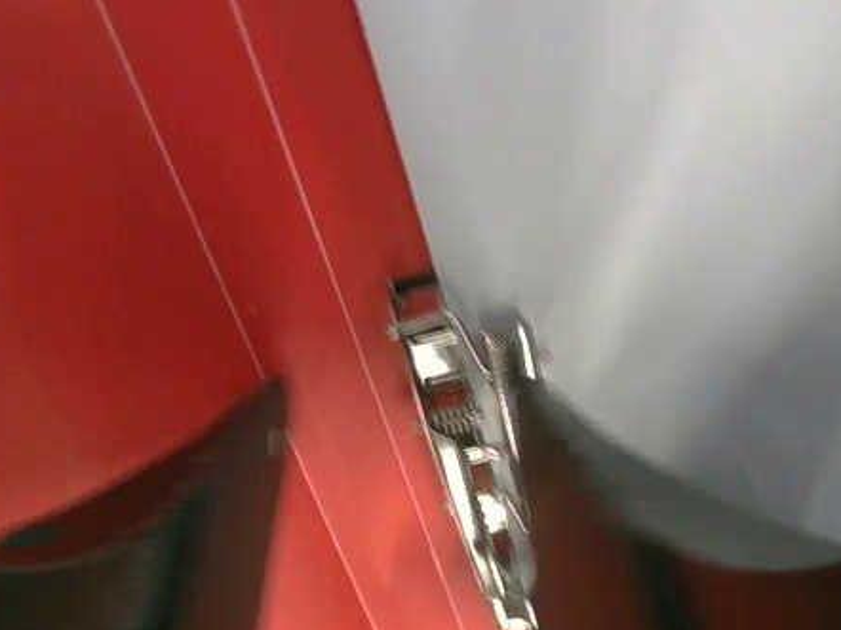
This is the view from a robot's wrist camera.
Is the gap between the fingertips and the folder located at column 21, row 191 smaller than 5 cm?
no
